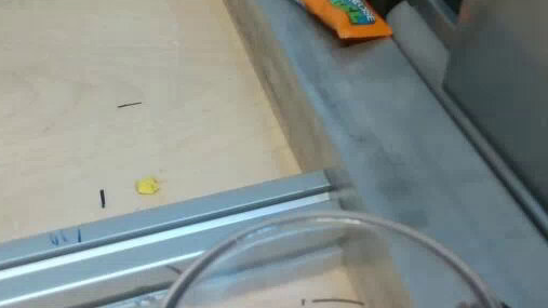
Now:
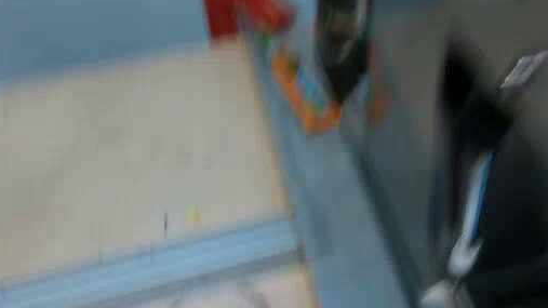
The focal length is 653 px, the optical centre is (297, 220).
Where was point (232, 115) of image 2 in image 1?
[202, 50]
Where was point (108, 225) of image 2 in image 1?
[0, 205]
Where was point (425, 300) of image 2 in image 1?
out of view
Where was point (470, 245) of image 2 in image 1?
out of view
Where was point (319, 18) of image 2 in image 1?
out of view
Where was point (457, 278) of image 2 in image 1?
out of view
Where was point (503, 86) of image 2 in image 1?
out of view
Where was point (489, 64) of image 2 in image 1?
out of view
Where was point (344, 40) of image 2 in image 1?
out of view
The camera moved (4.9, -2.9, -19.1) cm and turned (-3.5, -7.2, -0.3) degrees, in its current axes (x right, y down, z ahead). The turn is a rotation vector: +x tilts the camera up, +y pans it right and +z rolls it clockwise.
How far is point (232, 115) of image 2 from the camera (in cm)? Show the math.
In image 1: (202, 50)
Lens distortion: small
Corrected for the turn = (202, 50) rotated by (3.5, 7.2, 0.3) degrees = (285, 8)
Disparity in y = 8 - 115 = -107 px
Pixels from centre = 8 - 220 = -212 px
Depth = (focal length * move down - pixels from centre * move ahead) / disparity = (653 * (-2.9) - (-212) * (-19.1)) / (-107) = (-1893.7 - 4049.2) / (-107) = -5942.9 / (-107) = 55.5 cm
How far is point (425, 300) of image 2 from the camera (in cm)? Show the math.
In image 1: out of view, so can't triangulate
Depth ≈ 37.8 cm
